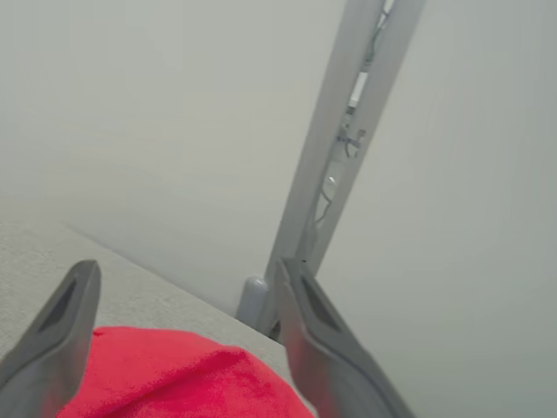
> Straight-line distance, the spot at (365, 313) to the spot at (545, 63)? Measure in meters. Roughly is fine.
Around 0.35 meters, point to point.
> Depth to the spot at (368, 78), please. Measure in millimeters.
Depth: 529 millimeters.
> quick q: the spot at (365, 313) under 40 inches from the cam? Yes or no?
yes
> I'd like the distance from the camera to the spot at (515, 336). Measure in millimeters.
It's 558 millimeters away.
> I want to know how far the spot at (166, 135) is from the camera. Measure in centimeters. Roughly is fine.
It's about 65 centimeters away.
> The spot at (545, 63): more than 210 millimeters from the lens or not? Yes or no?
yes
